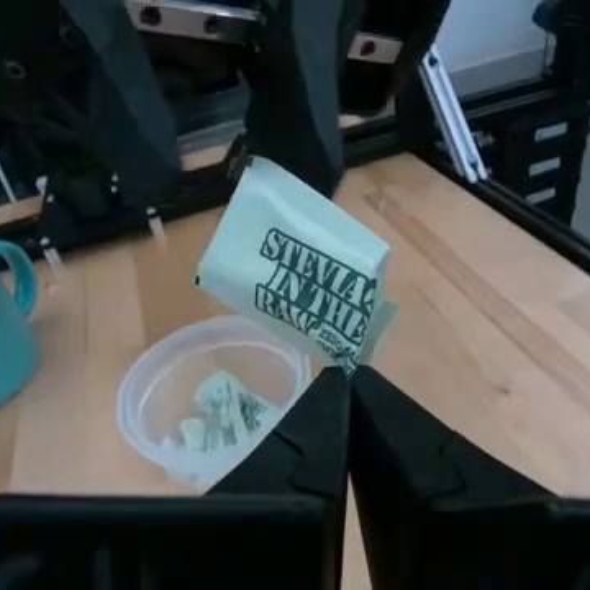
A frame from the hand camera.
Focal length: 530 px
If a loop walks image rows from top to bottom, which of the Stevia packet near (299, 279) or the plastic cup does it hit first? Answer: the Stevia packet
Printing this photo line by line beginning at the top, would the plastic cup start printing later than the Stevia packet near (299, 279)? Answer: yes
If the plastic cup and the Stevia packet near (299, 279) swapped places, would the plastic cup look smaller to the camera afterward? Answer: no
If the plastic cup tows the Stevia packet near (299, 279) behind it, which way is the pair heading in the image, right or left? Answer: left
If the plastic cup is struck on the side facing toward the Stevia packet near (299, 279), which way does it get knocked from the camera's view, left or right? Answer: left
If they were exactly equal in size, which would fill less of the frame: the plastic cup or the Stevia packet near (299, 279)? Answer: the plastic cup
